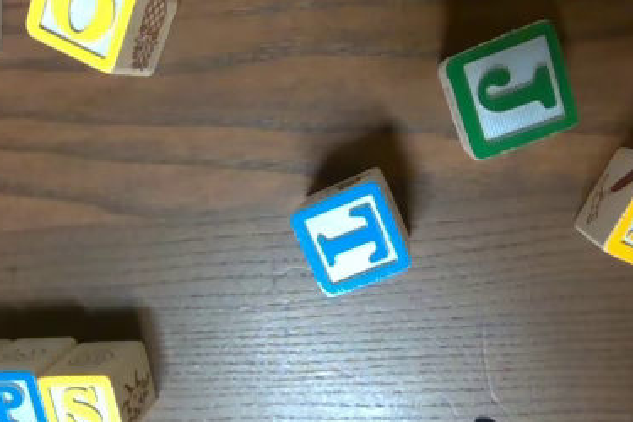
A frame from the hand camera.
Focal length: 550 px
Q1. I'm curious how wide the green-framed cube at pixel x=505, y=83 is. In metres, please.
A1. 0.032 metres

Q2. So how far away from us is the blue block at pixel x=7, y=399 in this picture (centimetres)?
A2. 20.7 centimetres

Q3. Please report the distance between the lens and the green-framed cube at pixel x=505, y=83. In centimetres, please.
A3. 15.1 centimetres

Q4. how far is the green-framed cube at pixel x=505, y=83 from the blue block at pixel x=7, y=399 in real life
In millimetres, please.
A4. 206 millimetres

